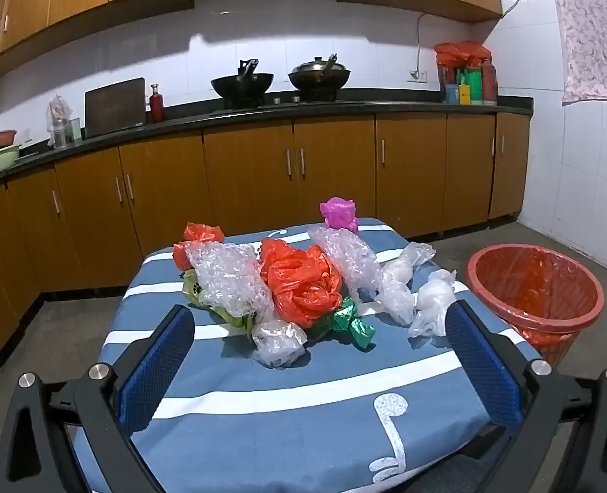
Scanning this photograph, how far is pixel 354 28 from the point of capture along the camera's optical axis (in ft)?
4.968

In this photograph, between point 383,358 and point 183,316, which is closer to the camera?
point 183,316

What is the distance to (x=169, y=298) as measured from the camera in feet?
1.548

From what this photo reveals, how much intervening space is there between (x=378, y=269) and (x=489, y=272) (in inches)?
12.59

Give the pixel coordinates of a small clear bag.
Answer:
[278, 342]

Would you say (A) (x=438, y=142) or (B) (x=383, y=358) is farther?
(A) (x=438, y=142)

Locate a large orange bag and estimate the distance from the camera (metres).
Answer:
(302, 280), 0.345 metres

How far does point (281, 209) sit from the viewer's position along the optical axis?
4.363 ft

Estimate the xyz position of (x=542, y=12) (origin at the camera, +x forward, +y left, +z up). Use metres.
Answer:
(0.964, -1.450, 1.388)

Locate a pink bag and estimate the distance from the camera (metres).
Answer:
(339,214), 0.476 metres

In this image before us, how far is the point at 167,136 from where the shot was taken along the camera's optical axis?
1.094 m

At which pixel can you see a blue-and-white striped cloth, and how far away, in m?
(302, 396), 0.290 m

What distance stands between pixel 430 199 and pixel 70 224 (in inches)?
71.60

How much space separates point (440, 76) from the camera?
1.710m

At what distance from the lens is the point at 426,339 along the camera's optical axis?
0.344 m

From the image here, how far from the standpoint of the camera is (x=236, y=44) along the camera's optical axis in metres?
1.438

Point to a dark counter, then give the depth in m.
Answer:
[273, 111], 1.132 m

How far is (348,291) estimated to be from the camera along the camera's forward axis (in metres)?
0.403

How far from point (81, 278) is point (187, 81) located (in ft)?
4.067

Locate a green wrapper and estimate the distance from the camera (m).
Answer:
(354, 322), 0.348 m

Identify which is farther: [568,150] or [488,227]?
[488,227]

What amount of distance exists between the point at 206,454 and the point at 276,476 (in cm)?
6.8

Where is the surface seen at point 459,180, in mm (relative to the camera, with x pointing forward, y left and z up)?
(1465, -849, 349)
